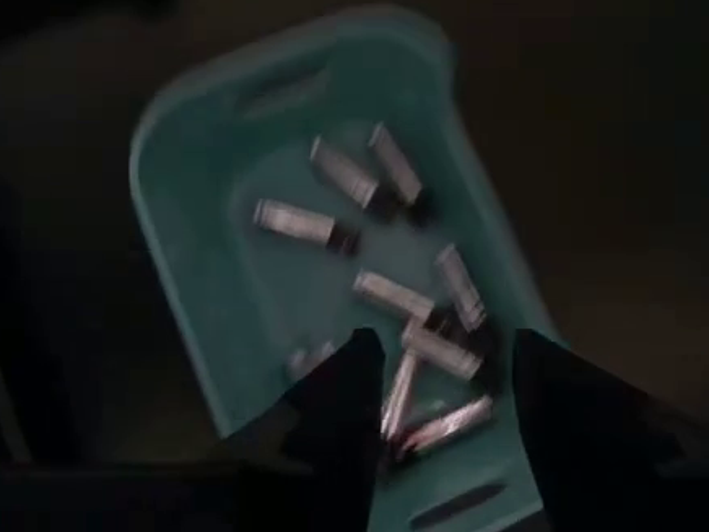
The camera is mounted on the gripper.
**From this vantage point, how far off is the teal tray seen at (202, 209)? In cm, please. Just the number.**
19.9

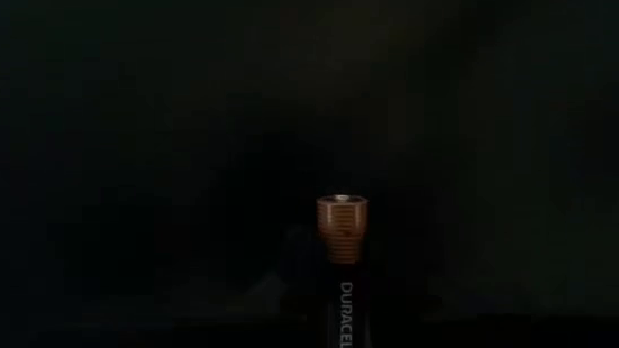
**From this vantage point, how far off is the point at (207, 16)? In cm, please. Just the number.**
8.2

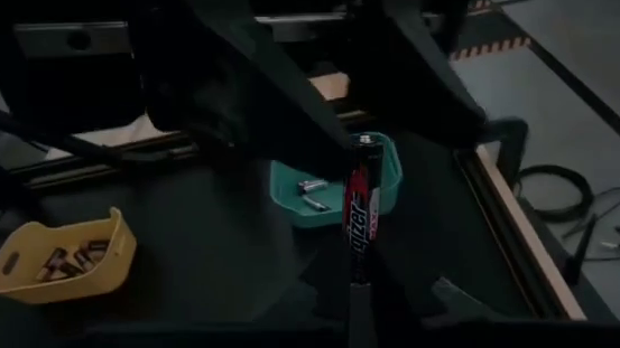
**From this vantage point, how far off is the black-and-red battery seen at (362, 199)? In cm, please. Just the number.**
9.4

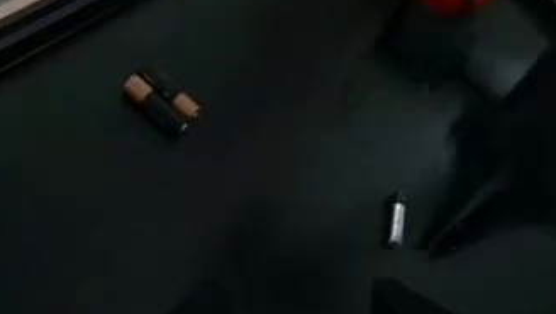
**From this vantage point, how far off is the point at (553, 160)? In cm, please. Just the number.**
22.7

